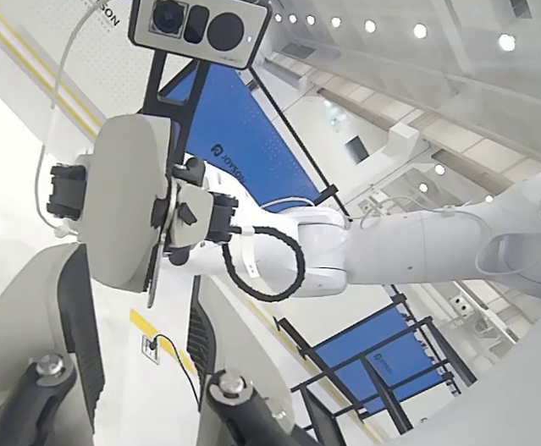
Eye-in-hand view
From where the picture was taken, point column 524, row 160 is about 5.711 metres away.
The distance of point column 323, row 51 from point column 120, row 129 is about 7.483 metres.
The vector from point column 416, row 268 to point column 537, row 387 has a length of 0.200 metres.
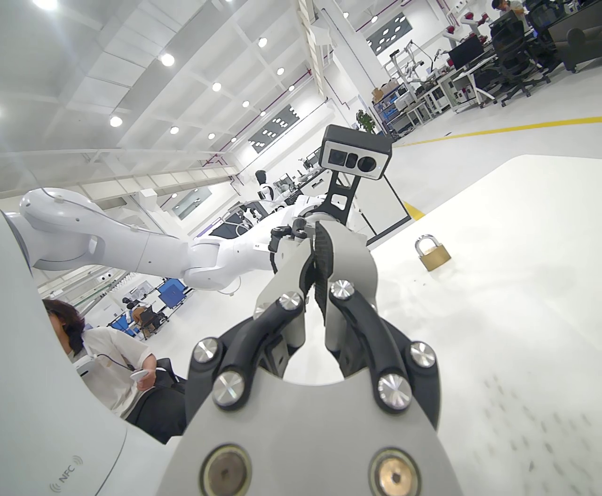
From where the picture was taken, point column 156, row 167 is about 5.416 metres away.
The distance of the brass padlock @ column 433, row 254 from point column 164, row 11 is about 4.324 metres.
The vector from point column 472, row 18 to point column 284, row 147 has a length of 4.840 metres.
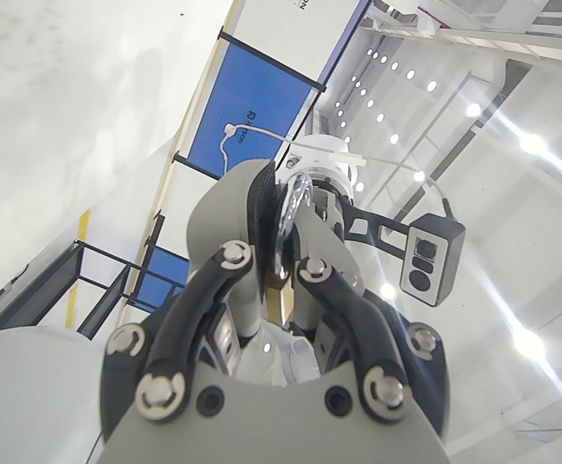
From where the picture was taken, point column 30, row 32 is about 0.159 metres away.
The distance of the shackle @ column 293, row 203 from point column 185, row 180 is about 4.216 metres.
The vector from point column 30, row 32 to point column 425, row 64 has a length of 7.244 metres.
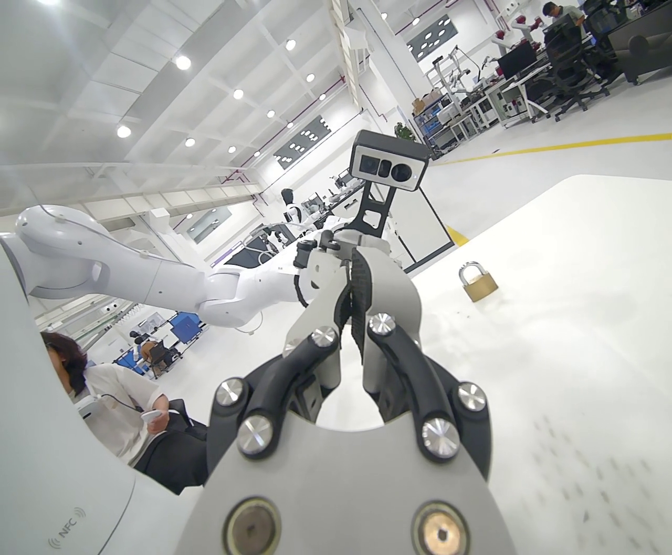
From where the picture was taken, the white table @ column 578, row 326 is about 0.252 metres away.
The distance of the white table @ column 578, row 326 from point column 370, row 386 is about 0.287 metres.
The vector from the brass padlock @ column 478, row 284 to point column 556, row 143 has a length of 3.525 metres.
